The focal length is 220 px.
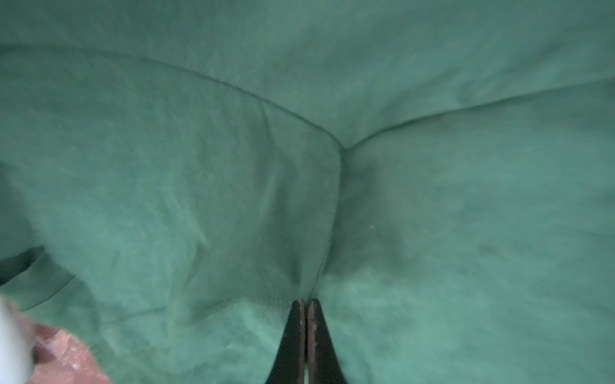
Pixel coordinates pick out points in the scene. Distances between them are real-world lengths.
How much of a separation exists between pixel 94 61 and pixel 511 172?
0.192m

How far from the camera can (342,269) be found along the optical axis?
0.110 metres

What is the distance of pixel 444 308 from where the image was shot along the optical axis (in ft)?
0.327

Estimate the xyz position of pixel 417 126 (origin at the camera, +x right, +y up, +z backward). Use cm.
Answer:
(4.4, 2.4, -8.6)

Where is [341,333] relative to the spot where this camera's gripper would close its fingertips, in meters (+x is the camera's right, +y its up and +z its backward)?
(0.021, -0.023, -0.025)

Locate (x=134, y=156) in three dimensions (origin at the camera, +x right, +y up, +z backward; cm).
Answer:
(-9.2, 1.7, -11.5)

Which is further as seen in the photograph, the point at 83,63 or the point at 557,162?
the point at 83,63

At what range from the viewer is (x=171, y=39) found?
0.316 ft

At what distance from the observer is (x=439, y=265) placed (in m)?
0.097

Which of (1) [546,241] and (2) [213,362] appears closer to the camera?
(1) [546,241]

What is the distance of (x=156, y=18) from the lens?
3.71 inches

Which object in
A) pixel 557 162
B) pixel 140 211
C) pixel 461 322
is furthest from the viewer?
pixel 140 211

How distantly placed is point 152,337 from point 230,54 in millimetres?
170

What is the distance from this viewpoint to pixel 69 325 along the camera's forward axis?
6.14 inches

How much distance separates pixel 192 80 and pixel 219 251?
0.081 m

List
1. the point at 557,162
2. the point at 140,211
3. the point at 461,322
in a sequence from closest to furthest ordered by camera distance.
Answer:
the point at 557,162 → the point at 461,322 → the point at 140,211

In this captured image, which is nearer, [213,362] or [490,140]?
[490,140]

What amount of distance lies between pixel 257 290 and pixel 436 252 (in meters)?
0.092

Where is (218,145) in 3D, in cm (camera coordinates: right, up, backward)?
(-4.2, 2.0, -10.3)

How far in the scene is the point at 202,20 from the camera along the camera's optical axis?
9.1 centimetres

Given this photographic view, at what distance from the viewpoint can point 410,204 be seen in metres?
0.094

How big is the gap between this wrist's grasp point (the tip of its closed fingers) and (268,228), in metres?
0.042

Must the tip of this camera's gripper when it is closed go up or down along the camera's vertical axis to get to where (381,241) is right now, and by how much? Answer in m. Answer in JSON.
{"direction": "up", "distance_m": 0.028}

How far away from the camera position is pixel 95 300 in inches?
5.93

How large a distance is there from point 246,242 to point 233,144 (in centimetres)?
4.8

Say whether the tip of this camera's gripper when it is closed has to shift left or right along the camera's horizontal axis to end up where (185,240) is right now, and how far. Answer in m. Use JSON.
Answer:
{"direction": "left", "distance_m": 0.067}

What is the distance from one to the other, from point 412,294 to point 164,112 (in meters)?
0.146
